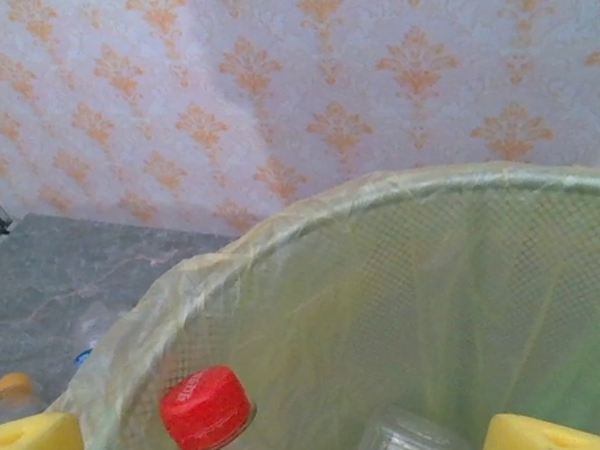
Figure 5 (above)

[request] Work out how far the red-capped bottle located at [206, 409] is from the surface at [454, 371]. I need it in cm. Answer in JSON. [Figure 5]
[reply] {"result_cm": 17.0}
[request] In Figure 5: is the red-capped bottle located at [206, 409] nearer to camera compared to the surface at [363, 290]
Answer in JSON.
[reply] {"result": true}
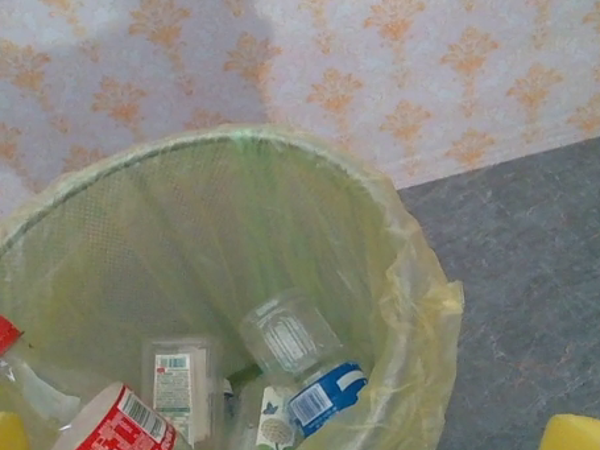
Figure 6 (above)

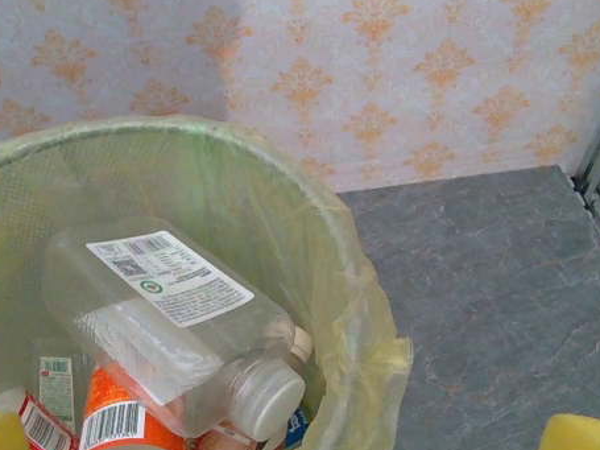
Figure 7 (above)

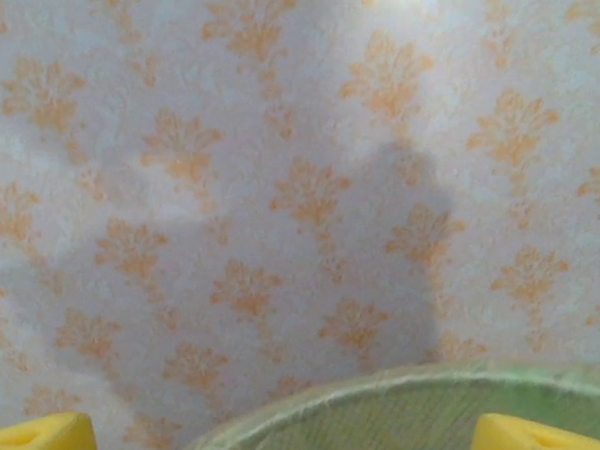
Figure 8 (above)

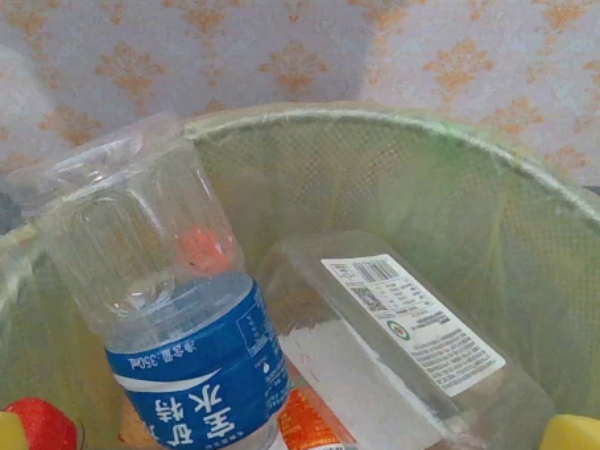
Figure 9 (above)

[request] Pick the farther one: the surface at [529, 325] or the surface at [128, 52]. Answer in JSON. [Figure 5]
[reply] {"result": "surface at [128, 52]"}
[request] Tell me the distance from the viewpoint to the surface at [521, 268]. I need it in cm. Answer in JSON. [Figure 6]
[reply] {"result_cm": 53.7}
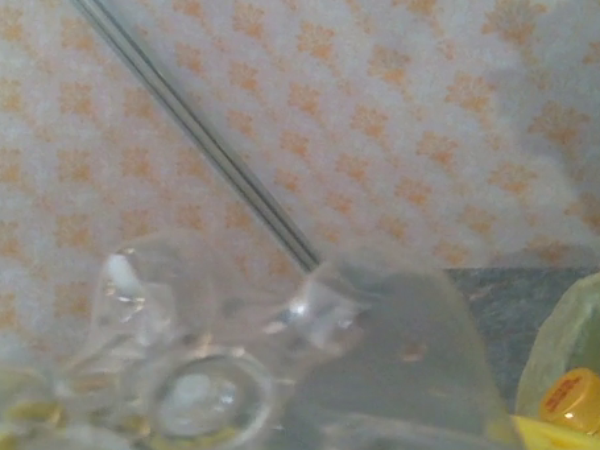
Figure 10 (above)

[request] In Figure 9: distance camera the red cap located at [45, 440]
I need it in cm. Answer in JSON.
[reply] {"result_cm": 15.6}
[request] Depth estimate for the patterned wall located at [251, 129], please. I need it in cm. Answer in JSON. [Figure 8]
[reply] {"result_cm": 34.7}
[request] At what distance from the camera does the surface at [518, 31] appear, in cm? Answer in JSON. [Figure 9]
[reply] {"result_cm": 43.0}
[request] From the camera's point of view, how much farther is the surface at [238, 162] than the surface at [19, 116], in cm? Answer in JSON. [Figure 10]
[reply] {"result_cm": 20.6}
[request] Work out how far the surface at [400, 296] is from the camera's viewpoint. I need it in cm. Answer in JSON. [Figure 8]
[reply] {"result_cm": 41.3}
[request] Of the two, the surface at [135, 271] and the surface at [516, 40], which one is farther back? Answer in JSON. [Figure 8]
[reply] {"result": "surface at [135, 271]"}
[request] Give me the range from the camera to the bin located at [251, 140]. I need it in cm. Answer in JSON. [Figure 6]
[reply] {"result_cm": 32.6}
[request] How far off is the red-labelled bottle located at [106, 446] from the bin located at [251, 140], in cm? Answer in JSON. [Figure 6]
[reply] {"result_cm": 19.8}
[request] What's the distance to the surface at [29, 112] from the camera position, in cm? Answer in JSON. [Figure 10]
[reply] {"result_cm": 67.5}
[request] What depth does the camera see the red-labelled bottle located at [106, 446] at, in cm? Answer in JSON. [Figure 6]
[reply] {"result_cm": 27.5}
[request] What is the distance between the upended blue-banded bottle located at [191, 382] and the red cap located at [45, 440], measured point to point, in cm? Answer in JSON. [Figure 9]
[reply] {"result_cm": 4.9}
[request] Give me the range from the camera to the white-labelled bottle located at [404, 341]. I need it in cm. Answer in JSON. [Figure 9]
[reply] {"result_cm": 22.5}
